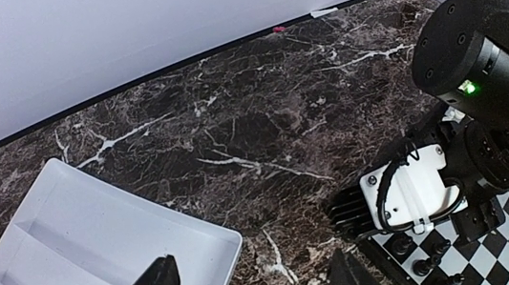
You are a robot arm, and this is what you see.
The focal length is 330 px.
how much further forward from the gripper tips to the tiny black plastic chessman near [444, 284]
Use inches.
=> 4 inches
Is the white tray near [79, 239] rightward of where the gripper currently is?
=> nope
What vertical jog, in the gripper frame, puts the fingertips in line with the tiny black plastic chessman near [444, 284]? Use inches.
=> down by 8 inches
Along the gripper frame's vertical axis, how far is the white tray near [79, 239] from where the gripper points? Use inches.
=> down by 8 inches
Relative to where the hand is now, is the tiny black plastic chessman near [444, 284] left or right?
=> right
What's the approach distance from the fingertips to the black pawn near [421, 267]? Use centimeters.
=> 12 centimeters
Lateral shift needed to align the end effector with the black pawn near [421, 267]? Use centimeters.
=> right by 18 centimeters
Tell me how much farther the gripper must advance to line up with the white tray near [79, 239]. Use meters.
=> 0.17 meters
